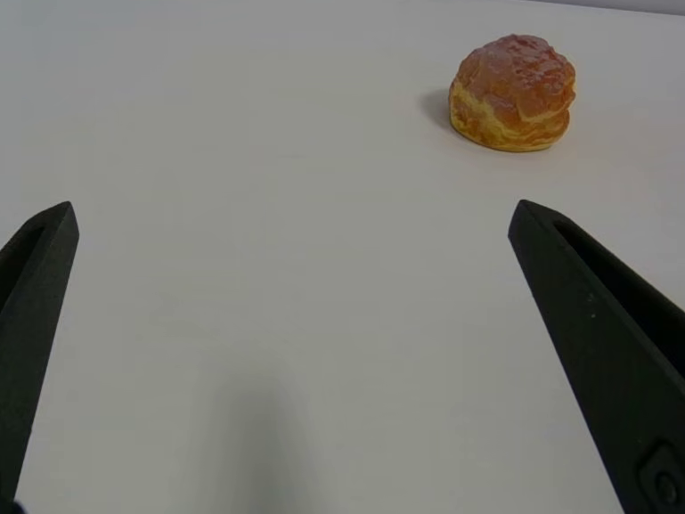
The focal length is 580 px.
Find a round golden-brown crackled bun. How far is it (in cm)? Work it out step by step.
Location: (512, 85)
Endpoints: (512, 35), (512, 150)
Apparent span = 150 - 35 = 115 px
Real span ~ 7.0 cm
Distance = focal length * real span / apparent span = 580 * 7.0 / 115 = 35.3 cm
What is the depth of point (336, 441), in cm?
20.1
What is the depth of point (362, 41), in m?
0.477
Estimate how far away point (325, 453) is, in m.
0.198
